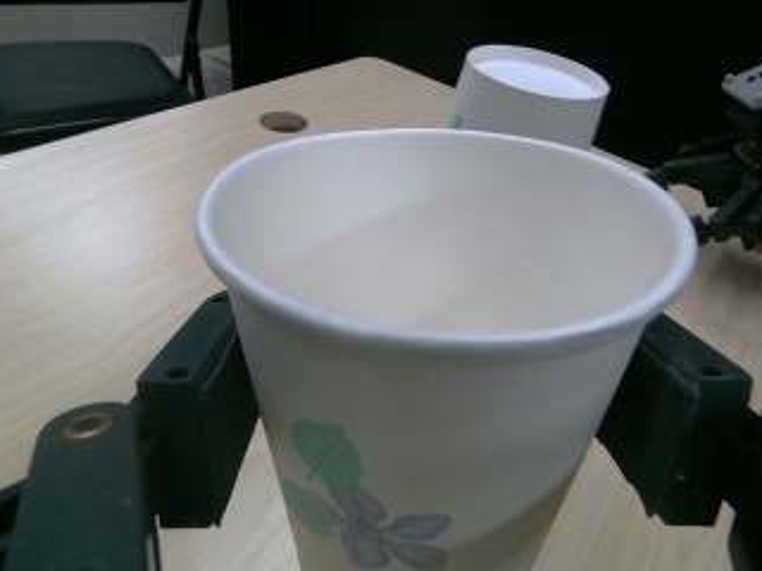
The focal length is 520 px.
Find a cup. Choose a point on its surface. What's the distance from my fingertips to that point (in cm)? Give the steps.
Where the fingertips would meet: pixel (413, 320), depth: about 11.4 cm
Cup: pixel (532, 96), depth: about 17.6 cm
Ahead = object depth - fingertip depth = 17.6 - 11.4 = 6.2 cm
Right of the fingertips: about 4.6 cm
Down from the fingertips: about -7.2 cm
Distance = sqrt(ahead^2 + right^2 + down^2) = sqrt(6.2^2 + 4.6^2 + (-7.2)^2) = 10.6 cm
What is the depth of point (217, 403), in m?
0.074
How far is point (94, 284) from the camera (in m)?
0.323
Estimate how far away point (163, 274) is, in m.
0.339
